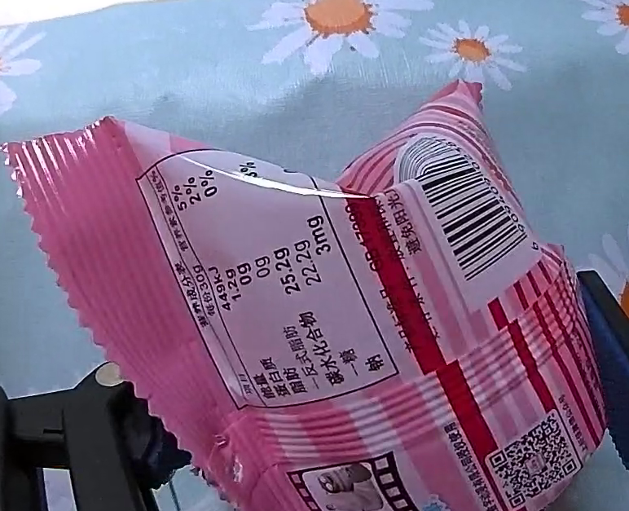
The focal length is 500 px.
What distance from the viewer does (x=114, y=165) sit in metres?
0.074

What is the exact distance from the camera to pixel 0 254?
156 millimetres

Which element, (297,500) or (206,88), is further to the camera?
(206,88)

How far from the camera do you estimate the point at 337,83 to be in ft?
0.537

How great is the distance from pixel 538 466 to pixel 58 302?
14.7cm

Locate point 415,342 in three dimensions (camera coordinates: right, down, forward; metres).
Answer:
(0.015, 0.014, 0.078)

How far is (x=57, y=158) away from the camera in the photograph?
0.238 ft

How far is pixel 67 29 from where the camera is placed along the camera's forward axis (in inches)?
7.04

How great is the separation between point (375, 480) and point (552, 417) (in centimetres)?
3.5

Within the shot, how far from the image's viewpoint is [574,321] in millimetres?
89

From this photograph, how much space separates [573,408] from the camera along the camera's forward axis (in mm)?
86

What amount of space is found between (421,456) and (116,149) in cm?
6.9

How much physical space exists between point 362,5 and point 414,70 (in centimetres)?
3.7

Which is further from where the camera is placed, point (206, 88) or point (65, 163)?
point (206, 88)

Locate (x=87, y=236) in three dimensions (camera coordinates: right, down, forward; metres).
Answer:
(-0.036, -0.001, 0.073)

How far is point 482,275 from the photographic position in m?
0.081

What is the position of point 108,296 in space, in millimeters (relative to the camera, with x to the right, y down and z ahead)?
(-33, 8, 75)

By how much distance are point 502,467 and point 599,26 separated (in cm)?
18.1

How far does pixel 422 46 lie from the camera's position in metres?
0.166

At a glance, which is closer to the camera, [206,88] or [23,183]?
[23,183]

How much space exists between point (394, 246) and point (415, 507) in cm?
4.6
